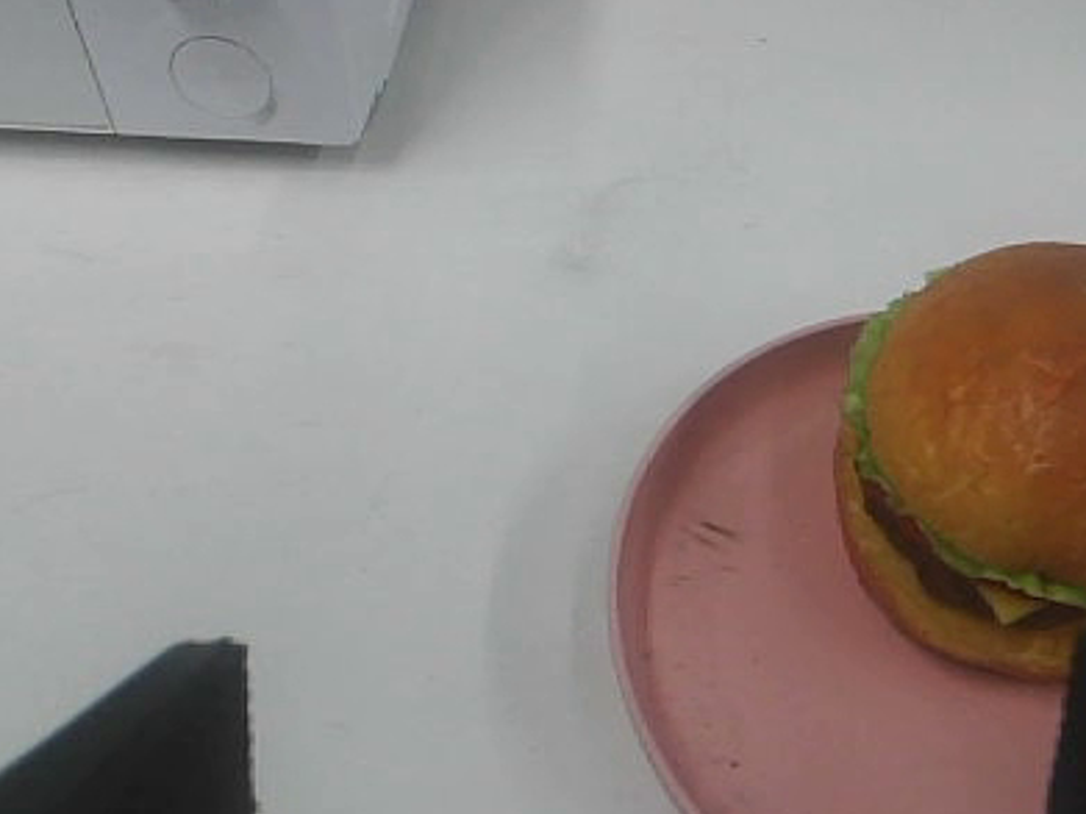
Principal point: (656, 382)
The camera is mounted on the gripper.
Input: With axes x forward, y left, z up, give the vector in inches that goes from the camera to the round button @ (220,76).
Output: (19.1, 6.0, 4.1)
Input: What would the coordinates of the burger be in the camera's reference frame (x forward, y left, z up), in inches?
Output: (12.3, -3.5, -0.6)
